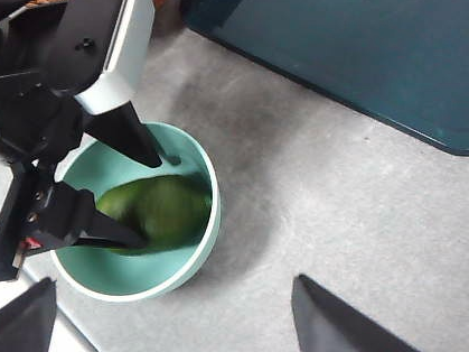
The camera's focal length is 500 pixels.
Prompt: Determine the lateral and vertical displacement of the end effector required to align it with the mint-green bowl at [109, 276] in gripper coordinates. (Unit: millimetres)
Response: 44mm to the left, then 115mm down

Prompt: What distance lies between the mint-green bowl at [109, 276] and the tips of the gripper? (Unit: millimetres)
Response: roughly 222mm

